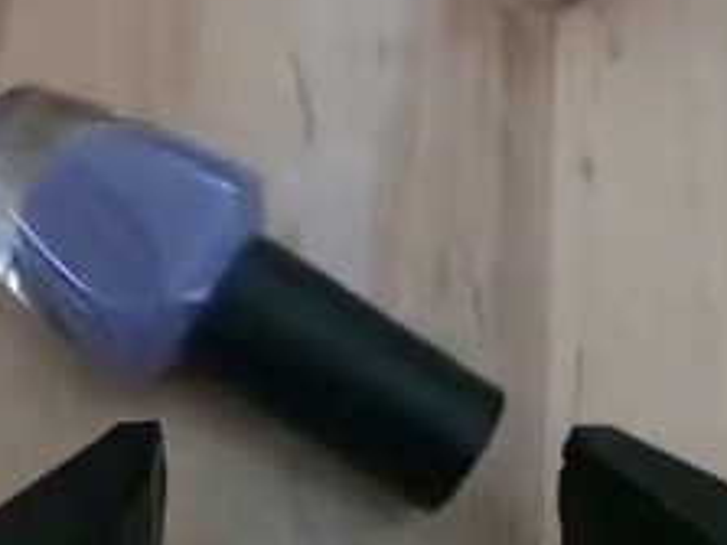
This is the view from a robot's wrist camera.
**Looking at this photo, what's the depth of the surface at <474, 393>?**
Close to 115 mm.

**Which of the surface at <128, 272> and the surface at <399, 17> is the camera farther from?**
Farther: the surface at <399, 17>

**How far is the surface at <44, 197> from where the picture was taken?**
About 112 mm from the camera.

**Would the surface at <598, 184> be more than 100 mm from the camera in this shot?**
yes

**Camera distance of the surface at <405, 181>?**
It's roughly 134 mm from the lens.

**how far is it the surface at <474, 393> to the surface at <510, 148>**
Estimated: 38 mm.

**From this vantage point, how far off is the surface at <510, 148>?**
About 139 mm from the camera.

